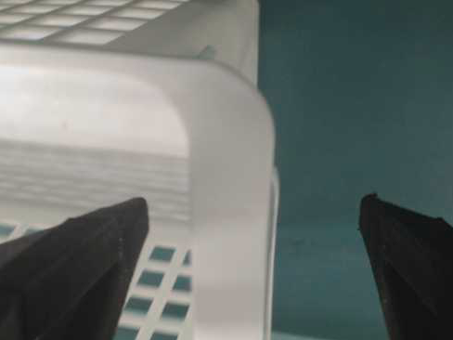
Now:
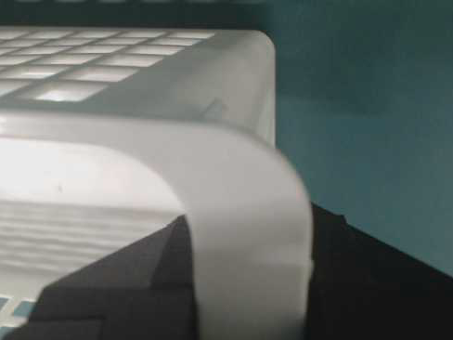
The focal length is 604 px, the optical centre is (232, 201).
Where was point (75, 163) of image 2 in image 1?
[88, 106]
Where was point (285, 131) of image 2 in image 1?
[276, 86]
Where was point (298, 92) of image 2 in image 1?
[289, 52]
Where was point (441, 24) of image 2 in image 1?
[414, 0]
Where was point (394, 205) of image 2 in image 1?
[366, 154]
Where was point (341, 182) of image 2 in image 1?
[321, 133]
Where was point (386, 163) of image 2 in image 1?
[361, 117]
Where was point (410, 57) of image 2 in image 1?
[387, 27]
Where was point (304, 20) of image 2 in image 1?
out of view
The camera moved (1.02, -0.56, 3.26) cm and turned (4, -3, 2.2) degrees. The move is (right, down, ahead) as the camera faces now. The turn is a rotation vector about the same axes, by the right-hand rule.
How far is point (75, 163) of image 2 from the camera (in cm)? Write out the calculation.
Same point in image 1: (88, 106)
Lens distortion: small
Corrected for the turn = (88, 106) rotated by (-4, 3, -2.2) degrees = (119, 154)
Shift in x = 119 - 75 = 44 px
Pixels from centre = 119 - 232 = -113 px
Depth = (focal length * move right - pixels from centre * move ahead) / shift = (604 * 1.02 - (-113) * 3.26) / 44 = (616.08 - (-368.38)) / 44 = 984.46 / 44 = 22.4 cm
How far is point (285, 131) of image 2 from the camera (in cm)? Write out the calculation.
Same point in image 1: (276, 86)
Lens distortion: small
Corrected for the turn = (276, 86) rotated by (-4, 3, -2.2) degrees = (304, 127)
Shift in x = 304 - 285 = 19 px
Pixels from centre = 304 - 232 = 72 px
Depth = (focal length * move right - pixels from centre * move ahead) / shift = (604 * 1.02 - 72 * 3.26) / 19 = (616.08 - 234.72) / 19 = 381.36 / 19 = 20.1 cm
